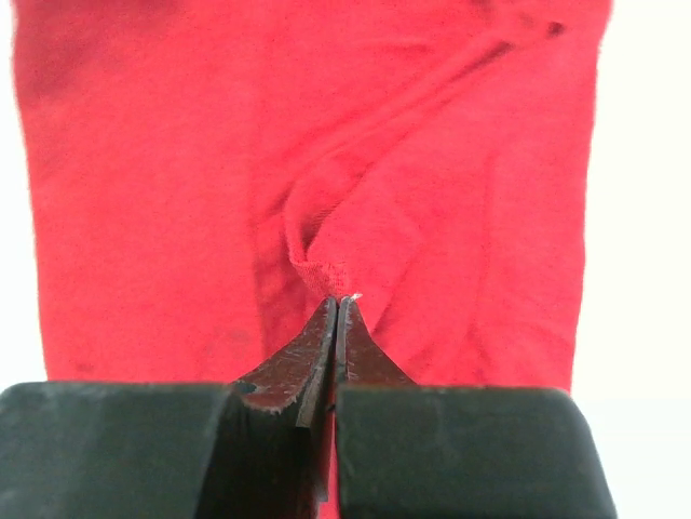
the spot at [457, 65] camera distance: 196 millimetres.
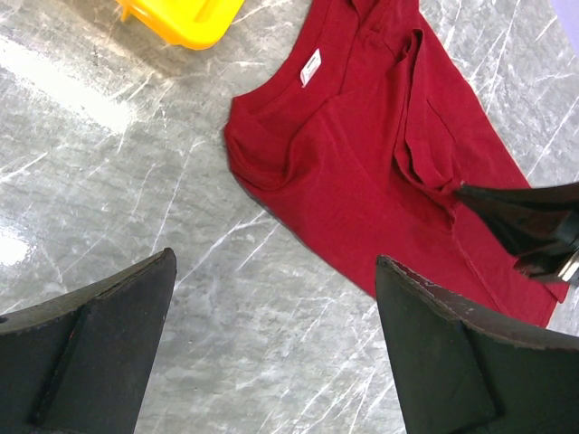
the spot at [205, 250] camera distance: 287 millimetres.
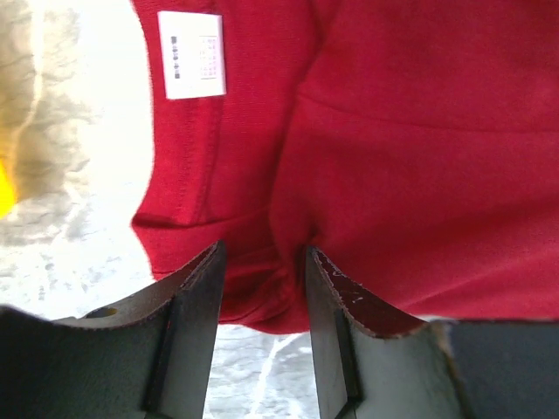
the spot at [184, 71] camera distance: 112 millimetres.
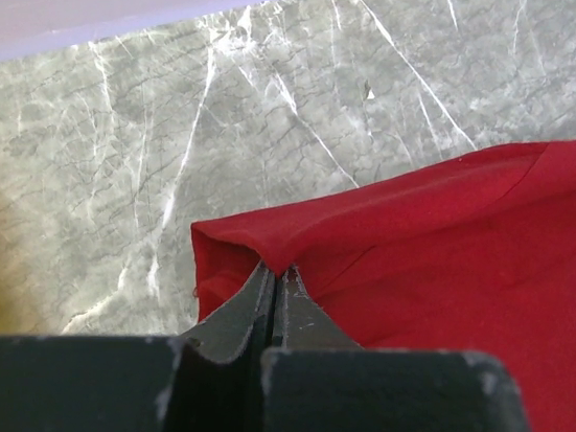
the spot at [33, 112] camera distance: 236 millimetres.
